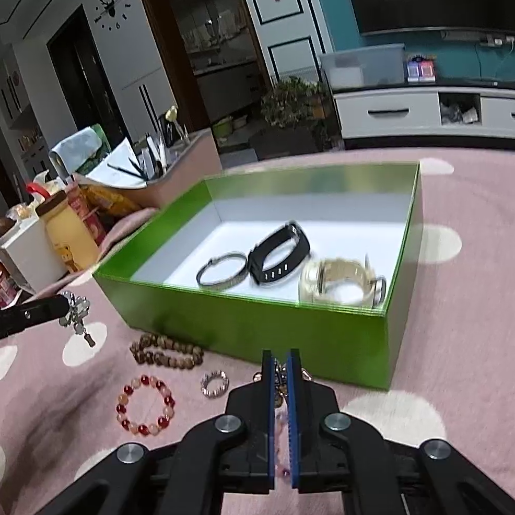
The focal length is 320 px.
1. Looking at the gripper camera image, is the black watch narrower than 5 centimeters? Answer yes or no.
no
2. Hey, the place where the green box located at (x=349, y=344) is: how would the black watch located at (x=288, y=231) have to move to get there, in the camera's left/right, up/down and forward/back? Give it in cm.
3.1 centimeters to the right / 8.7 centimeters down / 16.8 centimeters back
